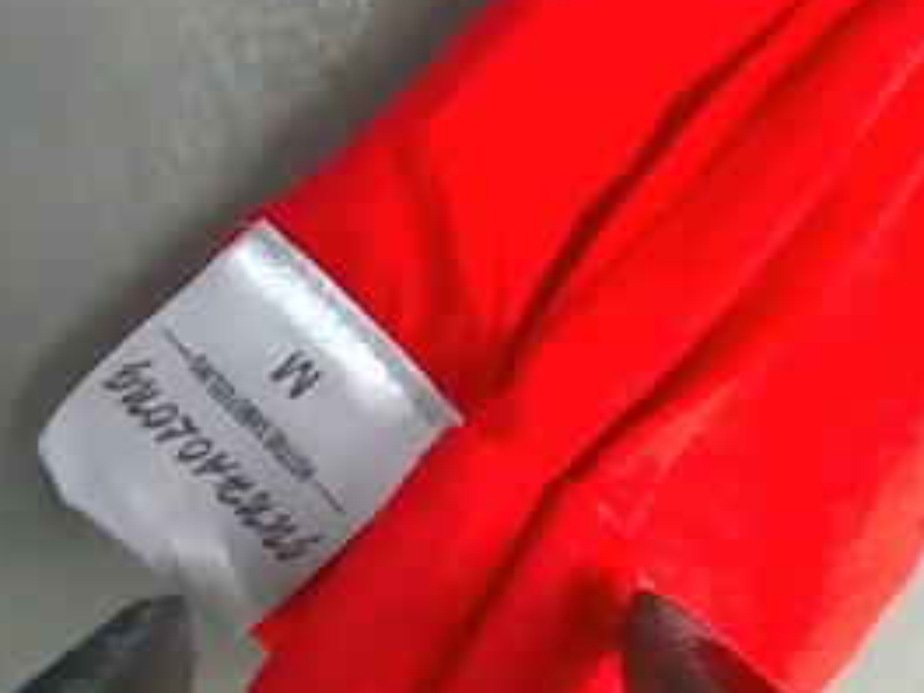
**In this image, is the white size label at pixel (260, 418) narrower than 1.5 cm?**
No

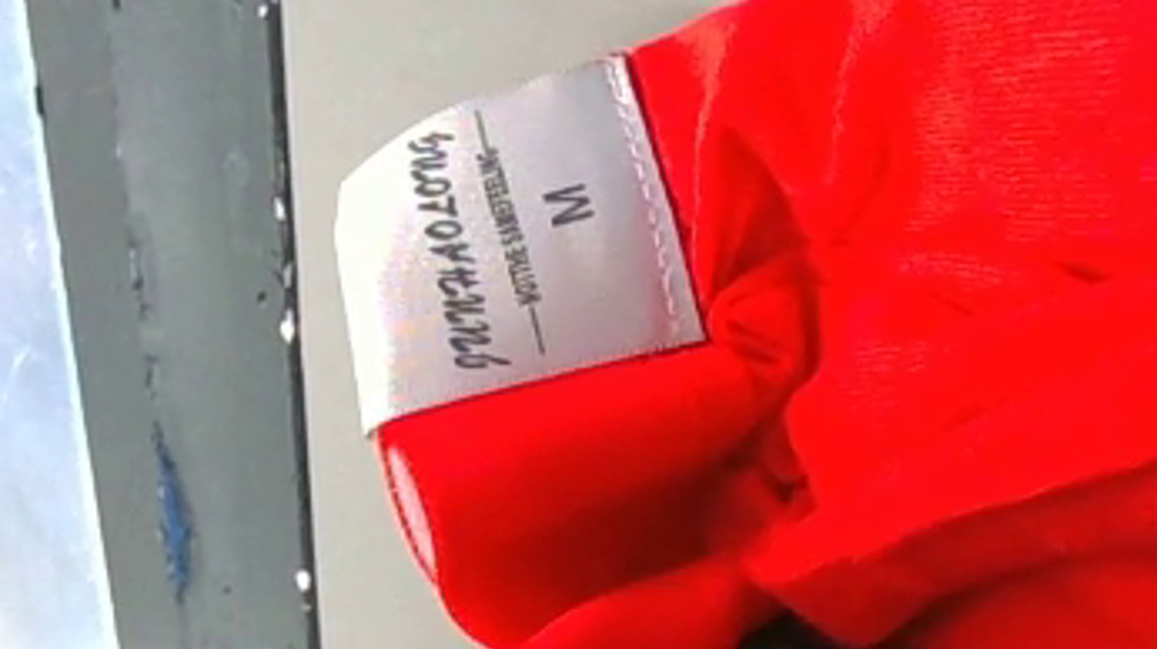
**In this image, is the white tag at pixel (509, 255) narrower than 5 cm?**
Yes

